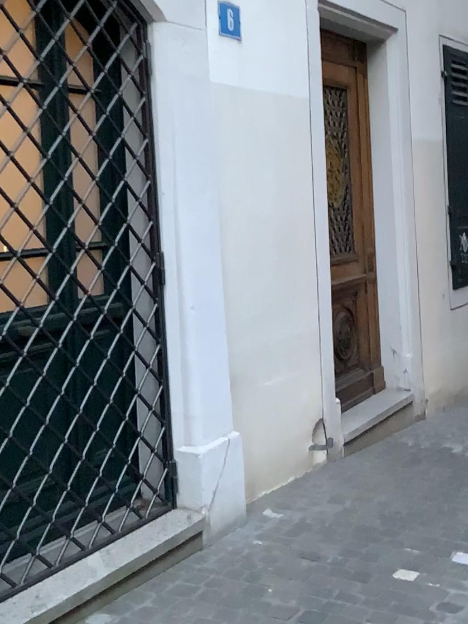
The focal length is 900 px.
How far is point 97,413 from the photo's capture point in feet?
12.1

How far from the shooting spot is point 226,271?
436 cm

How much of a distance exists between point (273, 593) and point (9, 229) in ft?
5.50

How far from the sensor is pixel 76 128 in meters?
3.50

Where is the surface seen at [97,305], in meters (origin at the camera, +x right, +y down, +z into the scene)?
(-0.54, -0.03, 3.62)

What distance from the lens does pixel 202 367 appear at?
4137 mm

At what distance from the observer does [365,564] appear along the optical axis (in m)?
3.74

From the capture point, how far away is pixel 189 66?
3.94 metres

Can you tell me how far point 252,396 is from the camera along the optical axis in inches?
184

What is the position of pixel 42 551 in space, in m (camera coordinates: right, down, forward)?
(-0.71, 0.89, 3.49)

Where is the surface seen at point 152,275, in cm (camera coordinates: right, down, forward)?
(-35, -16, 379)

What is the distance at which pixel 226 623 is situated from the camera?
3267 millimetres

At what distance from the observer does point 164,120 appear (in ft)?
12.4
